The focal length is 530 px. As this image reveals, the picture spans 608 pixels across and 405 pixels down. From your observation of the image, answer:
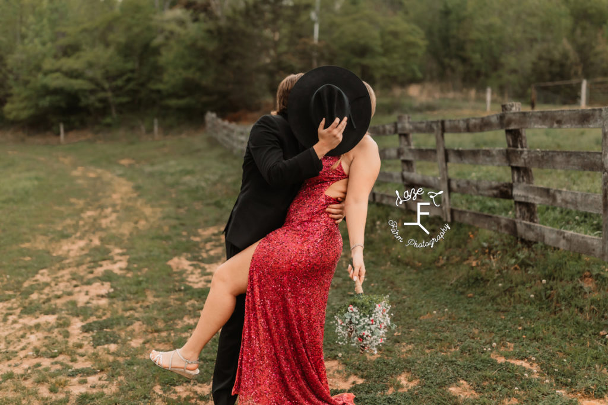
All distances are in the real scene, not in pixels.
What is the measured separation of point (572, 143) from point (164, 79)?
31198mm

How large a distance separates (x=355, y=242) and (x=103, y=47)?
130 ft

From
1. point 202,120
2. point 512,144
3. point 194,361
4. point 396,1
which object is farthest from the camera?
point 396,1

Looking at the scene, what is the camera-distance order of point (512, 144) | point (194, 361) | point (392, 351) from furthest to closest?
point (512, 144), point (392, 351), point (194, 361)

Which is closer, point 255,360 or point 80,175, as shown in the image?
point 255,360

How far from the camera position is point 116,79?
38.9 metres

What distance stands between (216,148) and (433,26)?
3452 cm

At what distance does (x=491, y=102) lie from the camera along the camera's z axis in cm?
3431

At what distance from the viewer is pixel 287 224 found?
9.85 feet

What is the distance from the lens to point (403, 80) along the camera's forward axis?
46.5 m

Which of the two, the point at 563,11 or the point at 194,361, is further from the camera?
the point at 563,11

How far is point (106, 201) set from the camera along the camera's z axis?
39.8 feet

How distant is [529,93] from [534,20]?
438 inches

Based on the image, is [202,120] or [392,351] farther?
[202,120]

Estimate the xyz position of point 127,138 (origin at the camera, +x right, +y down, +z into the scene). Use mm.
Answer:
(-11681, -4240, 35094)

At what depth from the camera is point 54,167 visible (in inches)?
719

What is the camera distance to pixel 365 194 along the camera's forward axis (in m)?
3.02

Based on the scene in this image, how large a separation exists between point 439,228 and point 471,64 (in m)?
45.7

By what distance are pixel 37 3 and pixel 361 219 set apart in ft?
148

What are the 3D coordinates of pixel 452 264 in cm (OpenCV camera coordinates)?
(174, 73, 624)

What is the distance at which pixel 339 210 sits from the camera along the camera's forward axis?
3.04 m

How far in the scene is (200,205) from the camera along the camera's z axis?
11508 mm

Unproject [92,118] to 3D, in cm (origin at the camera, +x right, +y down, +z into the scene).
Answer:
(-1560, -619, 3922)
